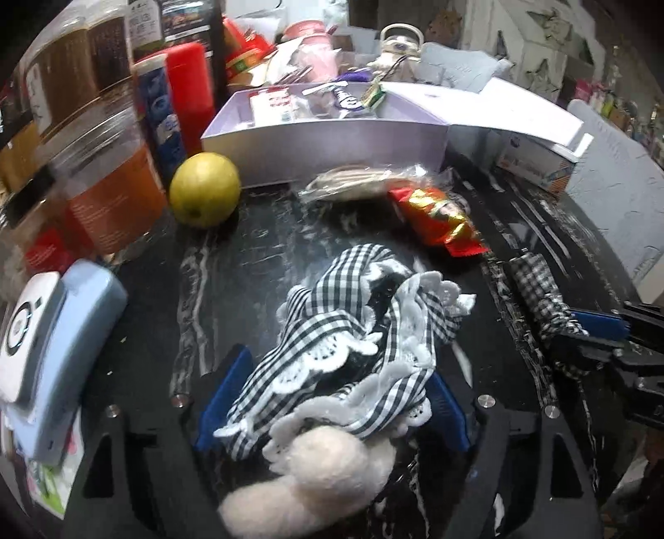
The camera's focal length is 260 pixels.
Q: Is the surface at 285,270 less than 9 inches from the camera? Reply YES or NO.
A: YES
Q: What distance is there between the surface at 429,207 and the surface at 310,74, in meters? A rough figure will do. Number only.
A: 0.34
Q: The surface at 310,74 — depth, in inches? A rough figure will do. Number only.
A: 12
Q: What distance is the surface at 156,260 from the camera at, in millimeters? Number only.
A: 160
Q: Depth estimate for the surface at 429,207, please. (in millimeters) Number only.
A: 150
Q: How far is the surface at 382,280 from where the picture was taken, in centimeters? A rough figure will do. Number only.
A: 11
